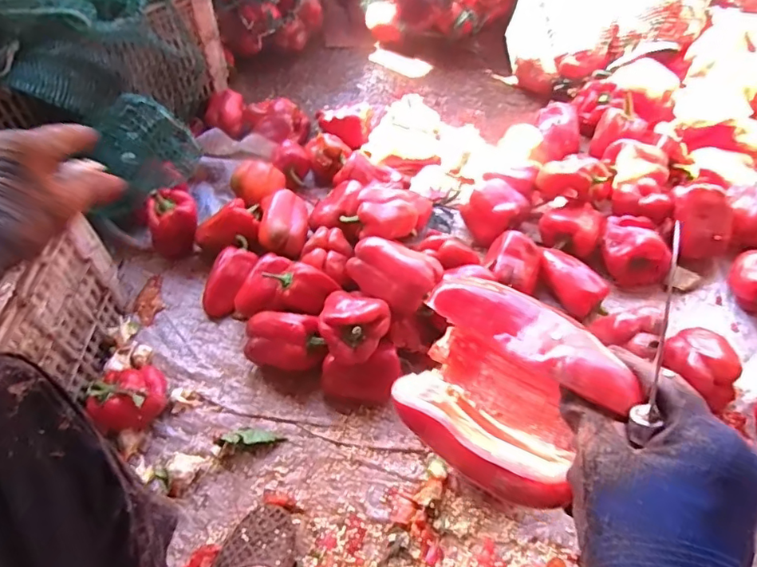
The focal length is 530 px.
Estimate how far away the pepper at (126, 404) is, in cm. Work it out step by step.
Edge pixels: (85, 399), (168, 399)
Physical size ≈ 11.7 cm
Size in pixels = 168 − 85 = 83 px
Depth = focal length × physical size / size in pixels = 530 × 11.7 / 83 = 74.7 cm
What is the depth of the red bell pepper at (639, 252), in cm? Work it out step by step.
Edge pixels: (632, 215), (632, 289)
Physical size ≈ 11.7 cm
Size in pixels = 289 − 215 = 74 px
Depth = focal length × physical size / size in pixels = 530 × 11.7 / 74 = 83.8 cm
